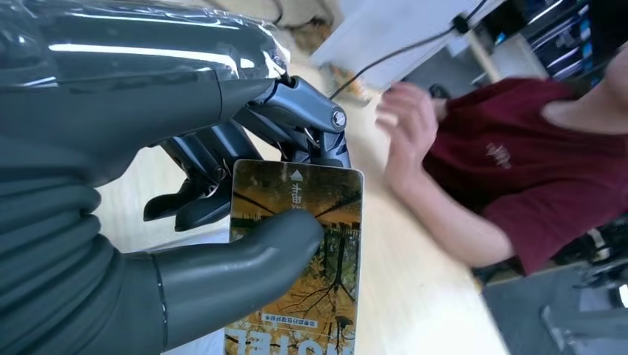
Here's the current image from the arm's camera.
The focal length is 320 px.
Operator: Along the viewing direction, how far away is the surface at (589, 202)? Measure in mm.
Robot: 502
